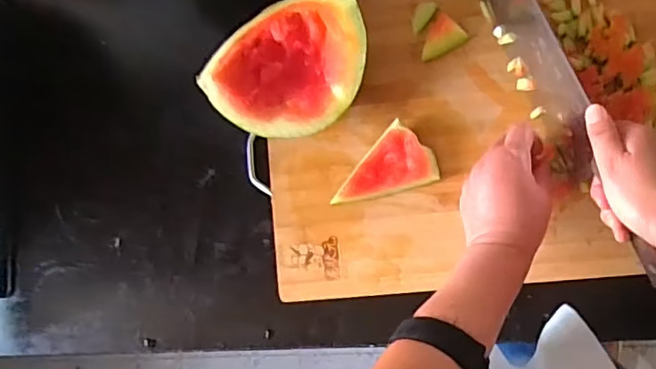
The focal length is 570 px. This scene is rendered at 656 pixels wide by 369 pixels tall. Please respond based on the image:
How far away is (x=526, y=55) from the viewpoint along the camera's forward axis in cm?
51.5

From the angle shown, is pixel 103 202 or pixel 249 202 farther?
pixel 103 202

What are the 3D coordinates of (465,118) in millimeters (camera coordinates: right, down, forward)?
(133, -62, 531)

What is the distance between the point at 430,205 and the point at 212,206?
22.7 cm

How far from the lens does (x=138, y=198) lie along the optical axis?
2.073 feet

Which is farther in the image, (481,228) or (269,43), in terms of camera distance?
(269,43)

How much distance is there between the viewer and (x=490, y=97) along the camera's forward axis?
0.526m

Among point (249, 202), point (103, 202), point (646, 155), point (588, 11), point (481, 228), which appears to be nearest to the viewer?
point (646, 155)

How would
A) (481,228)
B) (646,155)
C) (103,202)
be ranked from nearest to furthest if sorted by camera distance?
1. (646,155)
2. (481,228)
3. (103,202)

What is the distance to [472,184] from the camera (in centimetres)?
46.5

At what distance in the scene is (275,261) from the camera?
22.35 inches

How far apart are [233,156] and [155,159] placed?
3.25 inches

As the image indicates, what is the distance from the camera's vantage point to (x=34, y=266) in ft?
2.152

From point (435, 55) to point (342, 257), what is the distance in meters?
0.212

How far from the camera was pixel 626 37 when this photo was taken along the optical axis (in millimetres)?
484

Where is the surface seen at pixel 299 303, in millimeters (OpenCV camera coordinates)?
(-25, 118, 565)

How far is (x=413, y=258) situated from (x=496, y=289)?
0.151 m

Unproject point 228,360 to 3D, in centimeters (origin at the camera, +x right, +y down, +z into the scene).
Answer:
(-22.9, 42.5, 139.1)

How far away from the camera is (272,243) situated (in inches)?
22.73

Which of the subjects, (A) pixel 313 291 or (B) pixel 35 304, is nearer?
(A) pixel 313 291

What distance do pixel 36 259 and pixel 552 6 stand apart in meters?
0.586

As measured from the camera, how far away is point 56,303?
65.0 cm

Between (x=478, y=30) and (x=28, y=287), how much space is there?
54.1 cm
